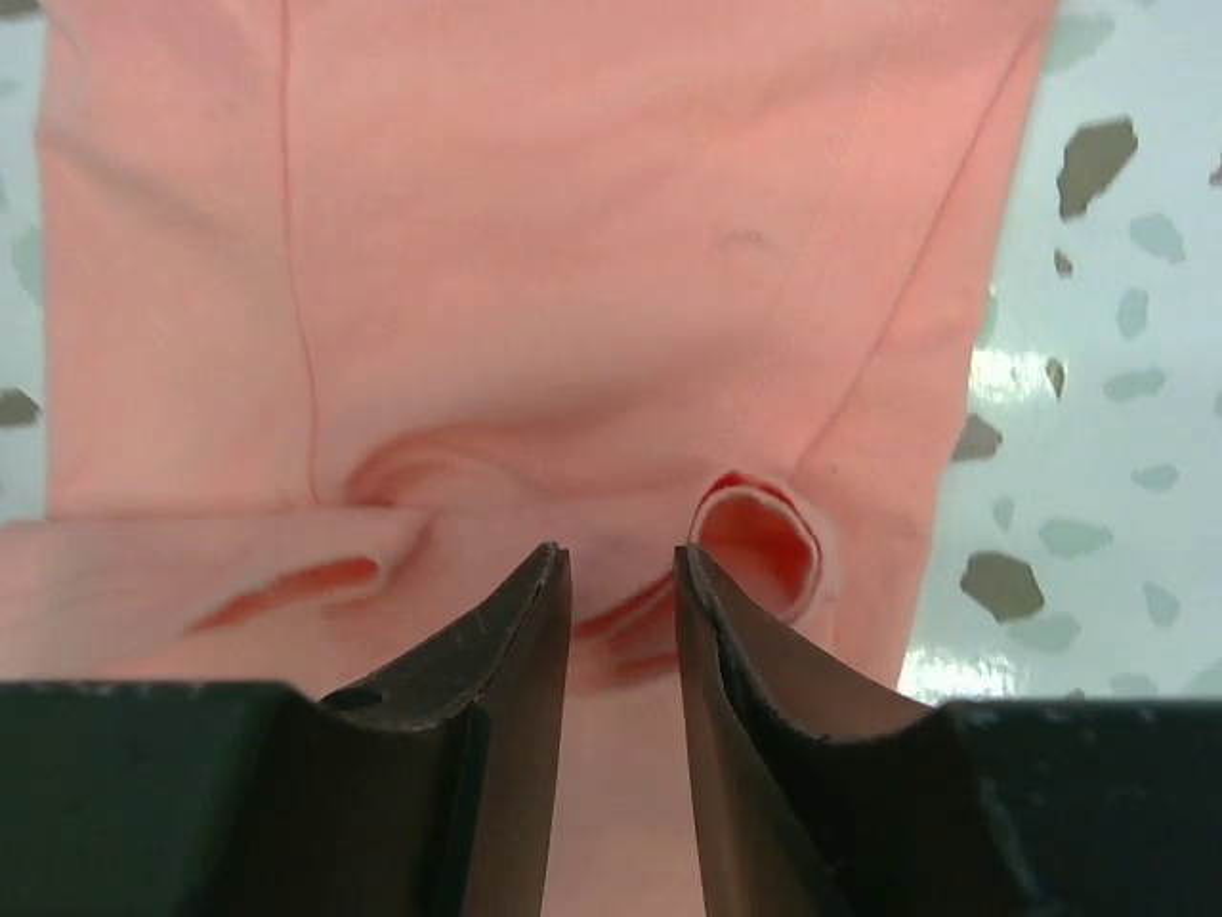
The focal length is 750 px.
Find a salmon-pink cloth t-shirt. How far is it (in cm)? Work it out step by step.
Pixel: (430, 287)
Opposite edges: (48, 396), (941, 469)
Size in pixels = sqrt((941 - 48)**2 + (469 - 396)**2) = 896 px
Actual size ~ 23.3 cm
Depth = focal length * actual size / size in pixels = 750 * 23.3 / 896 = 19.5 cm
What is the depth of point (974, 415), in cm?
18.3
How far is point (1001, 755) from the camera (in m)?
0.03
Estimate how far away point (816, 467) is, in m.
0.18
